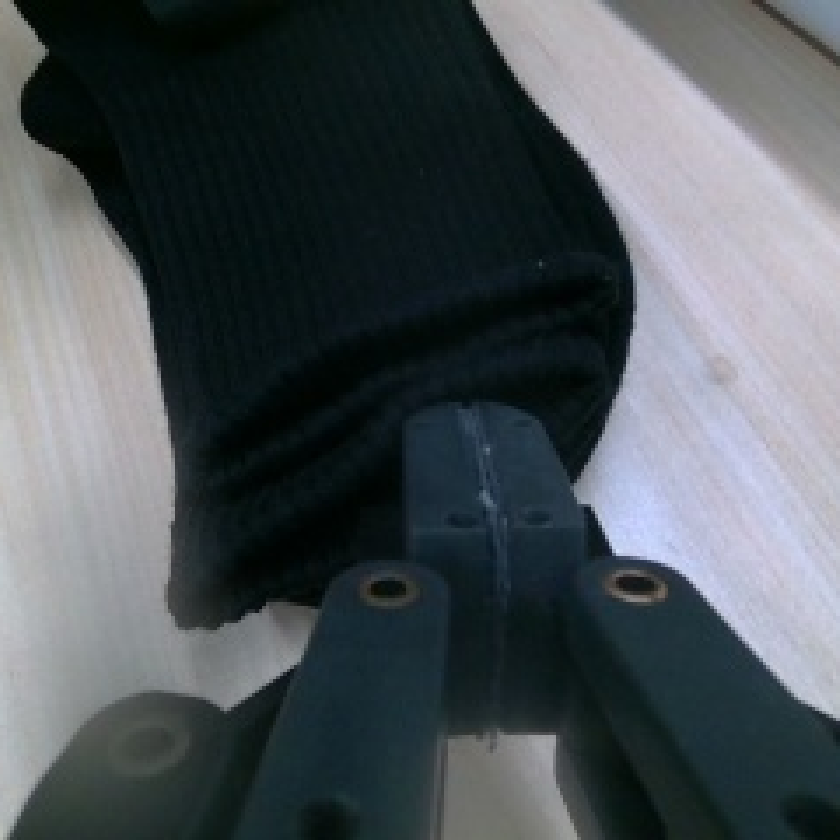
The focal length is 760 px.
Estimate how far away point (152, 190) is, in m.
0.147
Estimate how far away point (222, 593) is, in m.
0.106
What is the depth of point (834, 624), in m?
0.120
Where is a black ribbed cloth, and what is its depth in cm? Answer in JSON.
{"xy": [348, 194], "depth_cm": 13.9}
